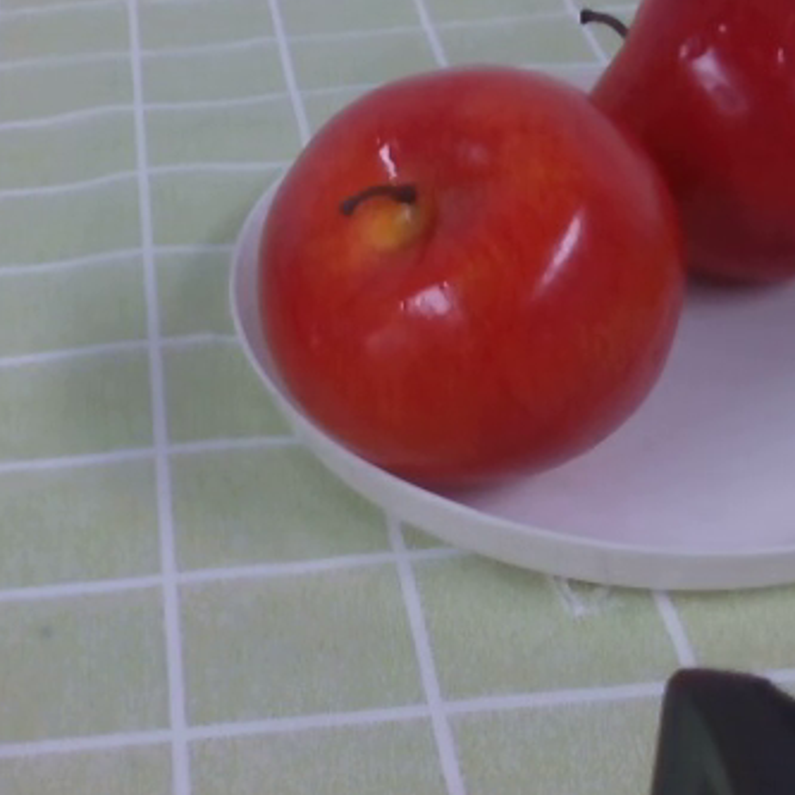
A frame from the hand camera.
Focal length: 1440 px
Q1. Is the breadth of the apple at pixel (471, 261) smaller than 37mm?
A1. no

